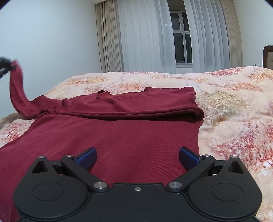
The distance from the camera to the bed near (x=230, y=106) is 9.2 inches.
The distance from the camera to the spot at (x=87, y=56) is 83.8 inches.
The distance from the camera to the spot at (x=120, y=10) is 79.1 inches.
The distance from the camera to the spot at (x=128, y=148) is 6.2 inches.
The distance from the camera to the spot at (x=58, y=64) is 59.7 inches.
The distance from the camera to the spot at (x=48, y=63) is 52.5 inches.
